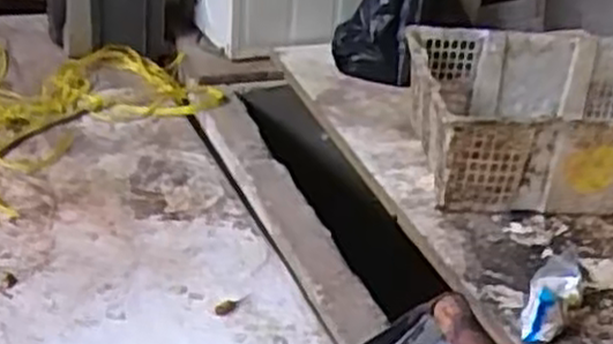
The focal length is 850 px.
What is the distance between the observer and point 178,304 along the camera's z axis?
1069 millimetres

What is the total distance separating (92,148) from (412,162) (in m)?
0.525

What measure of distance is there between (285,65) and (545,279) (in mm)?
777

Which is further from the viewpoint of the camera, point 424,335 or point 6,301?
point 6,301

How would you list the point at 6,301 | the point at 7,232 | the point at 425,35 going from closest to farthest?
the point at 6,301 < the point at 7,232 < the point at 425,35

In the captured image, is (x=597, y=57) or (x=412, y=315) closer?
(x=412, y=315)

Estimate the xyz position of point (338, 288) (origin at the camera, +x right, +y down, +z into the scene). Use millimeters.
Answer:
(43, 153, 1111)

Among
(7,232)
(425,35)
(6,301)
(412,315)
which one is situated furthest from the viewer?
(425,35)

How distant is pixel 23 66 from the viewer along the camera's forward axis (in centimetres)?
169.0

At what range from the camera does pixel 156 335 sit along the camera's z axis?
101.3cm

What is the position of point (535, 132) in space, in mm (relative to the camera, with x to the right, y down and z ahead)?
(320, -56, 1174)

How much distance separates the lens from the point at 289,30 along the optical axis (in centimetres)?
193.7

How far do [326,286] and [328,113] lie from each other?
496 mm

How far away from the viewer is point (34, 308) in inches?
40.91

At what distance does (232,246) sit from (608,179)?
1.837 feet

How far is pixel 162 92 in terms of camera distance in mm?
1608

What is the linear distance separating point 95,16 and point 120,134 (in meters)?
0.341

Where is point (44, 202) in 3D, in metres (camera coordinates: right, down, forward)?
(-0.383, 0.046, 1.260)

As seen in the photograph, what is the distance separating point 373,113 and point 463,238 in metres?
0.387

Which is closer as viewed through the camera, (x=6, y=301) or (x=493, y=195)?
(x=6, y=301)

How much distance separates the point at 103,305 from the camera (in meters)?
1.049

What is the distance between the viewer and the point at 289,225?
121.7 centimetres

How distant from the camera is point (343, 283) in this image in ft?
3.664
